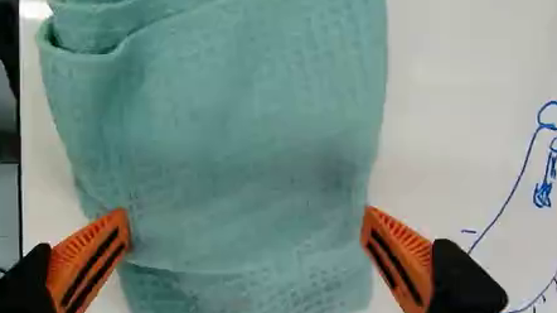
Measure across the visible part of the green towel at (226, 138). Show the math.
Actual size ≈ 17.8 cm
Opposite edges: (56, 126), (374, 150)
Apparent size = √((374 - 56)² + (150 - 126)²) = 319 px
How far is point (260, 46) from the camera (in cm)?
15.6
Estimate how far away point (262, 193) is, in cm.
17.6
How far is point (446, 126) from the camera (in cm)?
19.9
